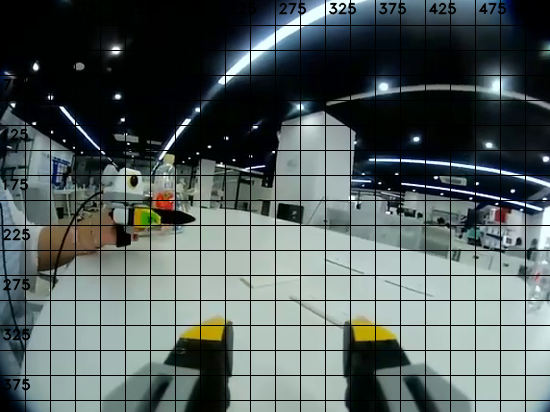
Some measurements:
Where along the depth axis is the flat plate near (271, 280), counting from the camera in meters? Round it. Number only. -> 0.3
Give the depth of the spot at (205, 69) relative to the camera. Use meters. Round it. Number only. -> 2.4
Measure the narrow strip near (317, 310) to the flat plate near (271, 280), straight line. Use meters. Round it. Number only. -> 0.1
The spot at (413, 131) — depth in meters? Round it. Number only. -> 3.1
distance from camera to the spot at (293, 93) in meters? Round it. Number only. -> 3.0
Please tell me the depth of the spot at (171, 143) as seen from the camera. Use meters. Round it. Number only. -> 5.0
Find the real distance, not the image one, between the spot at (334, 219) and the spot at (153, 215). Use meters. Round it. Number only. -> 2.6
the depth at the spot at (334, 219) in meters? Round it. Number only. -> 2.7
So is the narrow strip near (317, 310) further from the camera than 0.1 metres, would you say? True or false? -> true
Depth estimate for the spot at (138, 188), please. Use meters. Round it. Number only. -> 0.3
